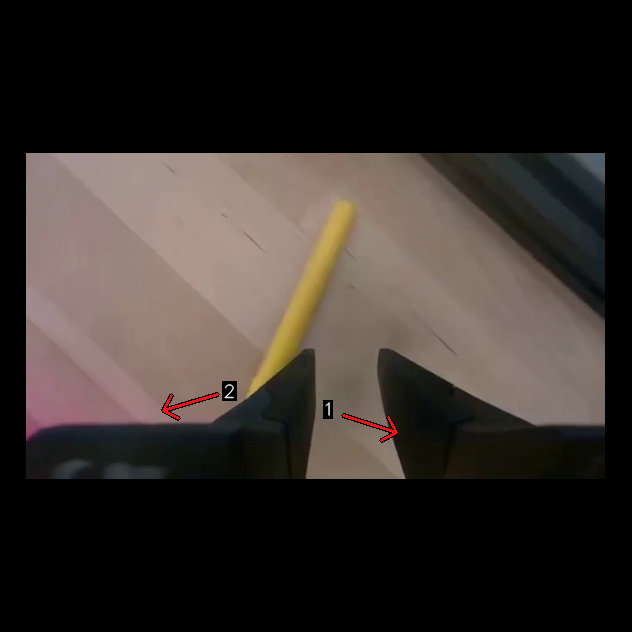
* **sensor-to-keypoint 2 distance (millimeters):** 123
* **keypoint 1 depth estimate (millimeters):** 87
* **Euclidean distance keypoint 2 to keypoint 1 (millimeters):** 95
